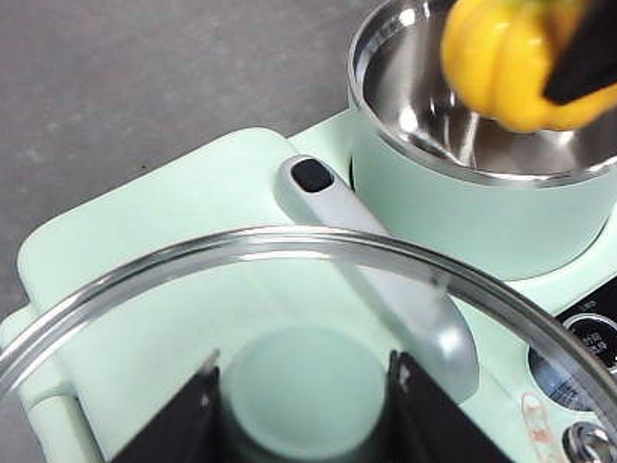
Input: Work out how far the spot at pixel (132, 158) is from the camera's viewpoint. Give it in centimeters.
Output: About 51.6 cm
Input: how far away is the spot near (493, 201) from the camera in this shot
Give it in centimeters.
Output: About 31.9 cm
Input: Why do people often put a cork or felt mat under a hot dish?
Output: To protect the surface from heat.
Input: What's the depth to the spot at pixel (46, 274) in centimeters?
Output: About 35.2 cm
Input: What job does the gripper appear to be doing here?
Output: It seems to be moving a yellow pumpkin-shaped item into or out of a metal-lined pot.
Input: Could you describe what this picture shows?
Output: A pale green cooking appliance with an open pot sits on a dark grey surface, with a yellow pumpkin-shaped item held above the pot and a clear-rimmed lid in the foreground.
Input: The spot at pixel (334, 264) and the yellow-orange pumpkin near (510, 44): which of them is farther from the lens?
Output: The yellow-orange pumpkin near (510, 44)
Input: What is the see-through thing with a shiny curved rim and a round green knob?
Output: It looks like a glass pot lid.
